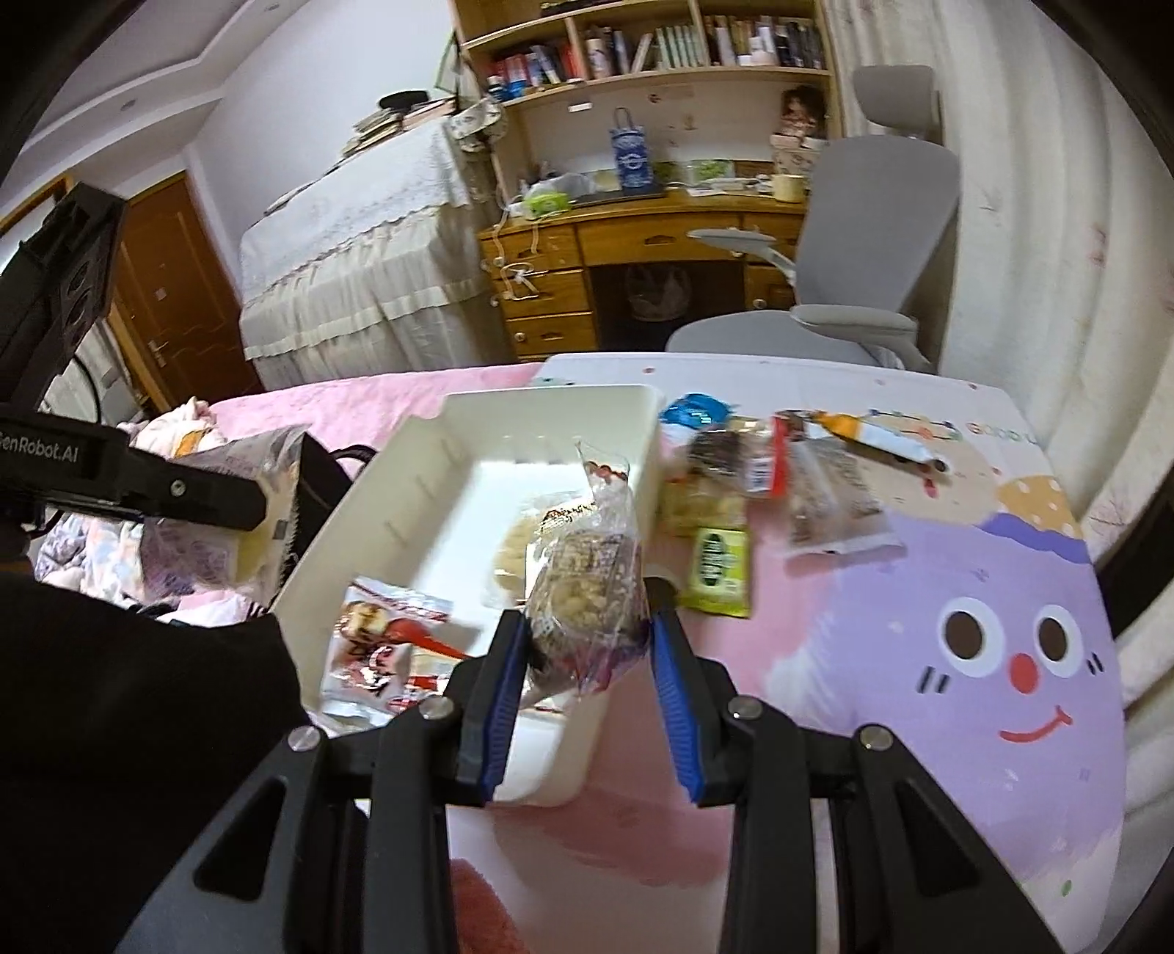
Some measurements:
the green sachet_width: 42 millimeters
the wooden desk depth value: 1153 millimeters
